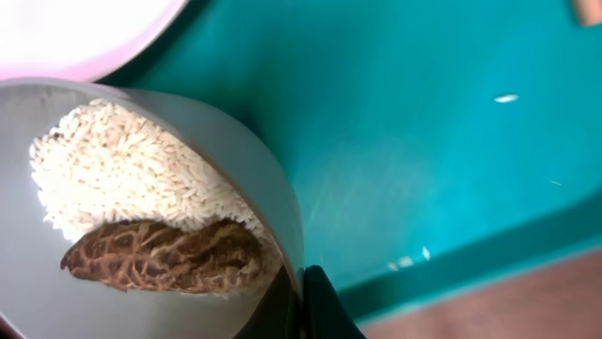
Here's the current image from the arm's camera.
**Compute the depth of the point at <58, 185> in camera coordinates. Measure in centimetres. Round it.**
Estimated at 12 cm.

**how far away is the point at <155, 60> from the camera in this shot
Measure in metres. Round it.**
The point at <155, 60> sits about 0.12 m away.

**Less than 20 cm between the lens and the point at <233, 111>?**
yes

